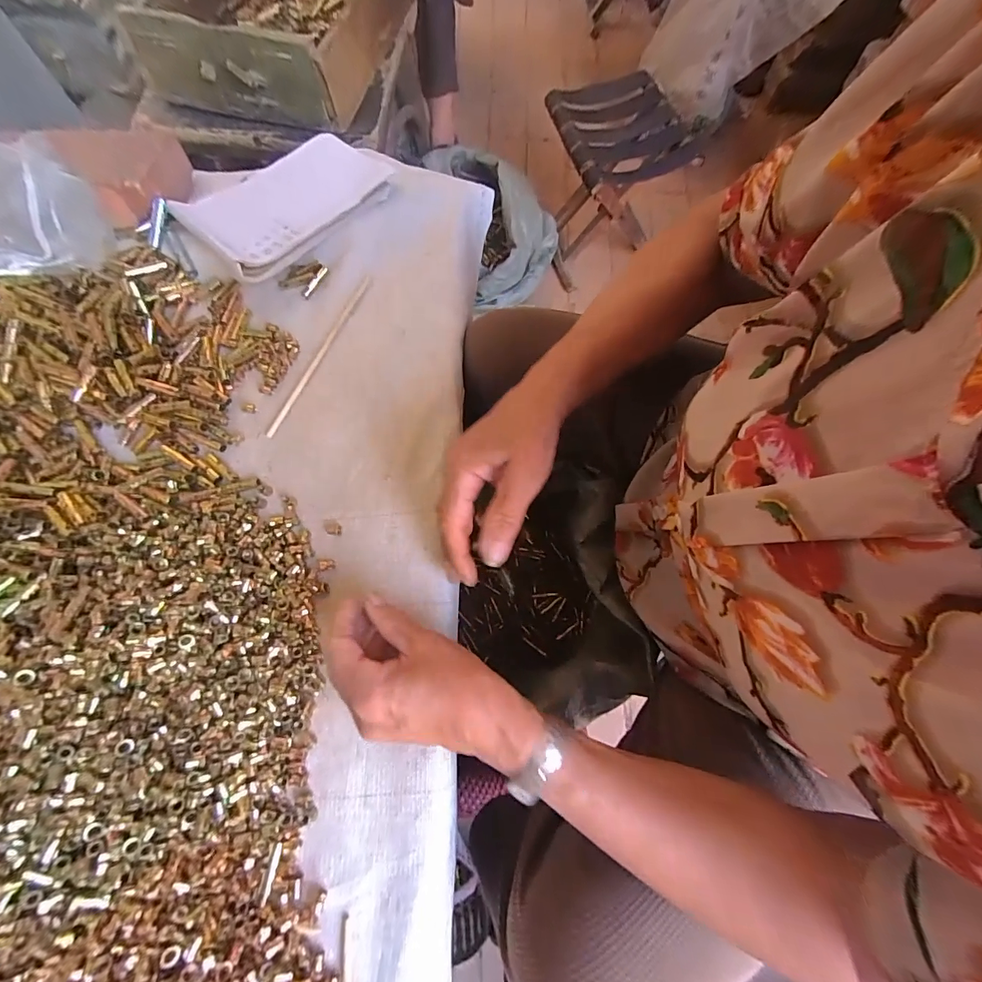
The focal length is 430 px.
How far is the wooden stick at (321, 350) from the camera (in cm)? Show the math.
Endpoints: (370, 278), (266, 438)
True span ≈ 19.1 cm
Span in the image = √((370 - 266)² + (438 - 278)²) = 191 px
Depth = focal length · true span / span in the image = 430 · 19.1 / 191 = 43.0 cm
